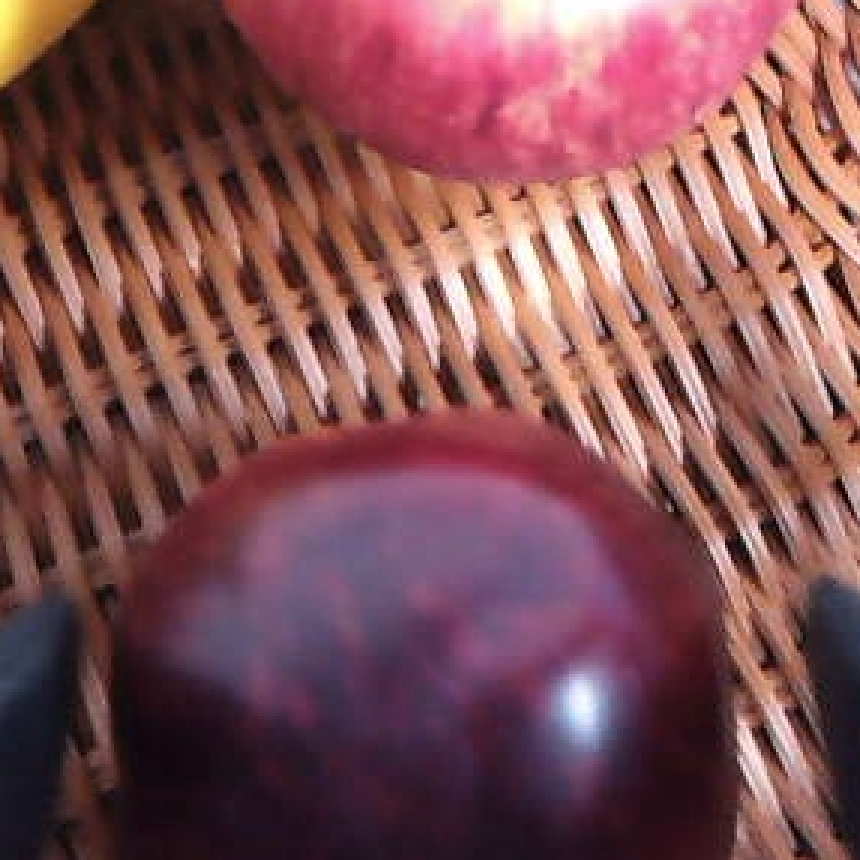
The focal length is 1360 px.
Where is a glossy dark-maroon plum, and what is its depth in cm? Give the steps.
Pixel: (421, 732)
Edge pixels: (115, 714), (723, 714)
Size in pixels = 723 - 115 = 608 px
Physical size: about 5.0 cm
Depth = focal length * physical size / size in pixels = 1360 * 5.0 / 608 = 11.2 cm
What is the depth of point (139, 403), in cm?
17.2
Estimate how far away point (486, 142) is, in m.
0.131
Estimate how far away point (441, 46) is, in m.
0.123
